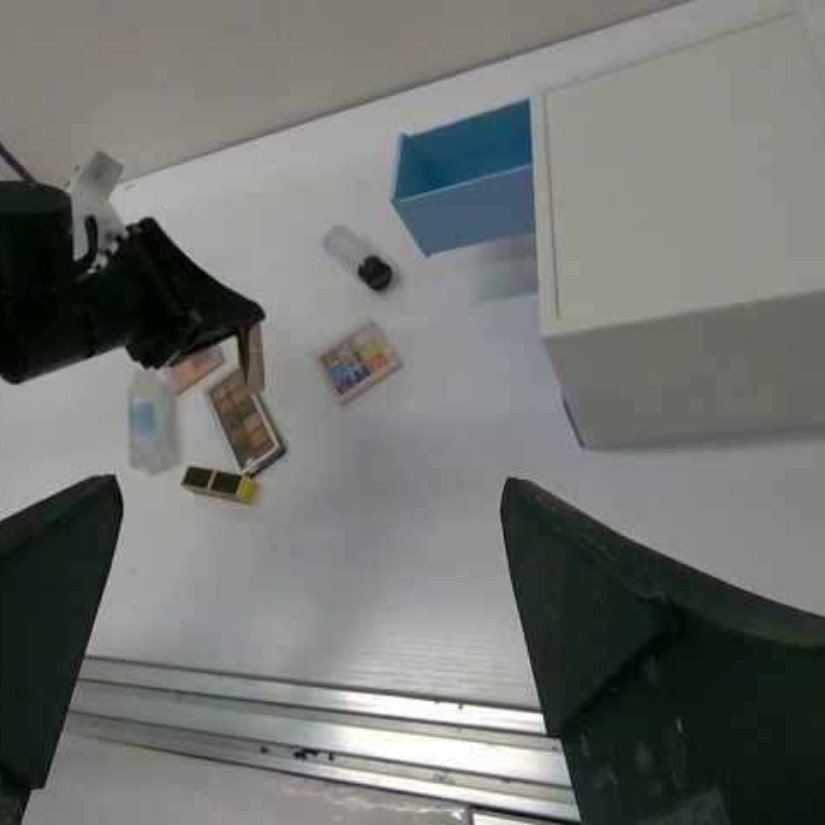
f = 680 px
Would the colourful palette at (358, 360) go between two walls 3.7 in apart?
Yes.
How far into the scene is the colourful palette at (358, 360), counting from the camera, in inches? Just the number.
26.1
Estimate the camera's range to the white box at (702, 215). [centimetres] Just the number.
39.1
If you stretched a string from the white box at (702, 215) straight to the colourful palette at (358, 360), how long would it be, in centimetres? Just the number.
34.0
